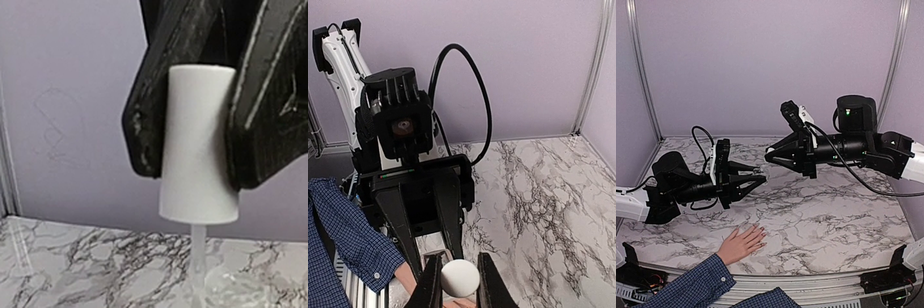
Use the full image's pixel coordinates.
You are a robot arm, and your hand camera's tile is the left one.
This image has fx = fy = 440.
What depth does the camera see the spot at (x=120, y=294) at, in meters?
0.610 meters
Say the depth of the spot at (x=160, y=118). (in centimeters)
8.8 centimeters
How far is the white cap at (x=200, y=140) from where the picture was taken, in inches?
3.2 inches
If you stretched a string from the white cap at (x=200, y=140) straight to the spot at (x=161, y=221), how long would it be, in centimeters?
75.4 centimeters
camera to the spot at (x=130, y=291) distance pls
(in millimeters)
614 millimeters
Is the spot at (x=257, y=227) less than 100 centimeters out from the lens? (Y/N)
Y
